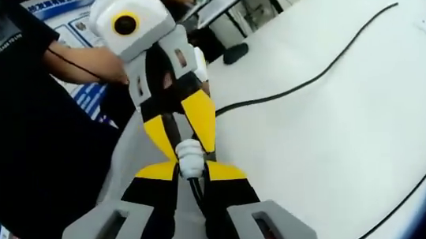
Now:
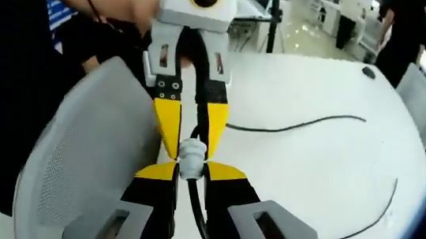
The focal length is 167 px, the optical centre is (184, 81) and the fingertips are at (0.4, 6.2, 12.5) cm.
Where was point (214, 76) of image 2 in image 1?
[180, 73]
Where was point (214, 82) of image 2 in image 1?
[181, 78]
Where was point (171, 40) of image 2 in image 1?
[141, 70]
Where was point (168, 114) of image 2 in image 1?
[156, 131]
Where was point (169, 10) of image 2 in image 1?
[122, 51]
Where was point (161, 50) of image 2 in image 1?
[137, 82]
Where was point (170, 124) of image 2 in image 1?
[160, 137]
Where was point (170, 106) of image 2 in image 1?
[154, 123]
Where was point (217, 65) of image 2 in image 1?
[180, 61]
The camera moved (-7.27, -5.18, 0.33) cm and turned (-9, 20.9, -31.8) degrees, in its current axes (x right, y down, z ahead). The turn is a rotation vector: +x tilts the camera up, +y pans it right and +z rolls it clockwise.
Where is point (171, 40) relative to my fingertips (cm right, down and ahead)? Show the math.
In image 1: (141, 70)
Lens distortion: small
With the camera's turn undone = (141, 70) rotated by (9, -20.9, 31.8) degrees = (90, -5)
Parallax in x = 90 - 171 = -81 px
Pixels from centre = 90 - 184 = -94 px
Depth = (focal length * move right - pixels from centre * move ahead) / parallax = (167 * (-7.27) - (-94) * 0.33) / (-81) = (-1214.09 - (-31.02)) / (-81) = -1183.07 / (-81) = 14.6 cm
Right of the camera = (x - centre x) * depth / focal length = (171 - 184) * 14.6 / 167 = -1.1 cm
Down from the camera = (y - centre y) * depth / focal length = (40 - 81) * 14.6 / 167 = -3.6 cm
From the fingertips = (right, down, depth) - fingertips = (-1.1, -3.6, 14.6) - (0.4, 6.2, 12.5) = (-1.5, -9.8, 2.1) cm
If I closed now, would that point be between the fingertips? no
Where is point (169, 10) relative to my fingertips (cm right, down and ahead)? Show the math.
In image 1: (122, 51)
Lens distortion: small
With the camera's turn undone = (122, 51) rotated by (9, -20.9, 31.8) degrees = (78, -43)
Parallax in x = 78 - 169 = -91 px
Pixels from centre = 78 - 184 = -106 px
Depth = (focal length * move right - pixels from centre * move ahead) / parallax = (167 * (-7.27) - (-106) * 0.33) / (-91) = (-1214.09 - (-34.98)) / (-91) = -1179.11 / (-91) = 13.0 cm
Right of the camera: about -1.3 cm
Down from the camera: about -5.9 cm
From the fingertips = (right, down, depth) - fingertips = (-1.3, -5.9, 13.0) - (0.4, 6.2, 12.5) = (-1.7, -12.1, 0.5) cm
If I closed now, would that point be between the fingertips? no
